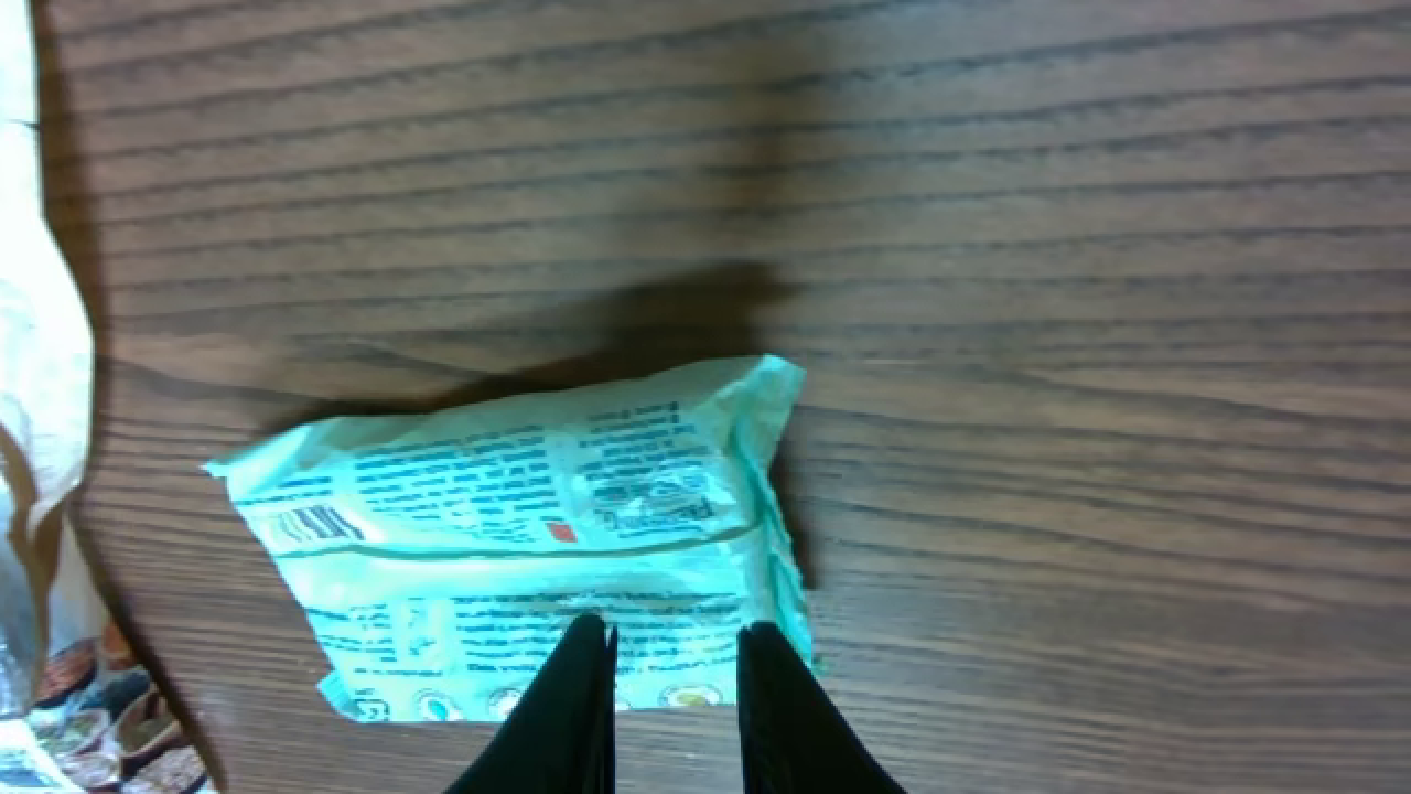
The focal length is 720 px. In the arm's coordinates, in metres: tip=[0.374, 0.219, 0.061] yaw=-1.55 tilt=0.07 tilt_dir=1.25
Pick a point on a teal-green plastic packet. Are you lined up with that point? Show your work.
Teal-green plastic packet: at (530, 530)
Where the gripper would land: (712, 507)
Gap right in the picture: about -0.035 m
Gap up in the picture: about -0.008 m
Picture right, in the arm's axes = (cos(yaw), sin(yaw)) = (cos(-1.55), sin(-1.55)) = (0.021, -1.000)
Picture up, in the arm's axes = (-sin(yaw), cos(yaw)) = (1.000, 0.021)
Move = gap right * picture right + gap up * picture up = -0.035 * (0.021, -1.000) + (-0.008) * (1.000, 0.021) = (-0.009, 0.035) m
Goal = tip + move = (0.374, 0.219) + (-0.009, 0.035) = (0.365, 0.254) m
Distance to move = sqrt((-0.009)^2 + 0.035^2) = 0.036 m
Lined up (within 0.02 m)? 0.036 >= 0.02, so no
